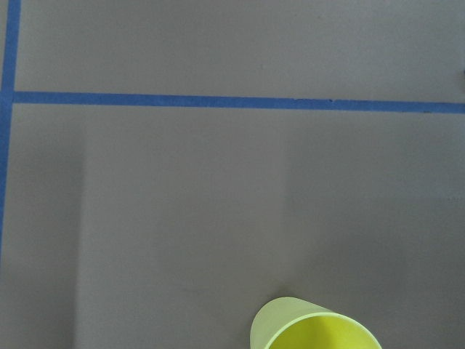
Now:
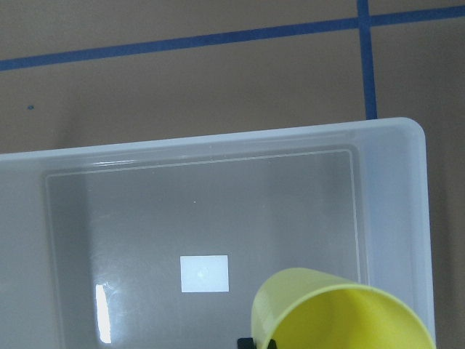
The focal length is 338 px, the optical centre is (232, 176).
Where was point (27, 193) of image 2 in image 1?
out of view
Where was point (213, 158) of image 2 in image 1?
out of view
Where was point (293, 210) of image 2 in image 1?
out of view
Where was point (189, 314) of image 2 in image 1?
out of view
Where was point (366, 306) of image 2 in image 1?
moved
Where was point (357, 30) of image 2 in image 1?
out of view
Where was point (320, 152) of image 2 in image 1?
out of view
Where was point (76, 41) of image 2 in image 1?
out of view
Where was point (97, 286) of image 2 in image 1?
out of view
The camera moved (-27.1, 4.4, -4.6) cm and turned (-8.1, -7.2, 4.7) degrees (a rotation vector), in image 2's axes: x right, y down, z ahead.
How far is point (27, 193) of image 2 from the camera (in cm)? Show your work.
Match in image 1: out of view, so can't triangulate
Depth ≈ 31.7 cm
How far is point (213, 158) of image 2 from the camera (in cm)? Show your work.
Match in image 1: out of view, so can't triangulate
Depth ≈ 30.8 cm
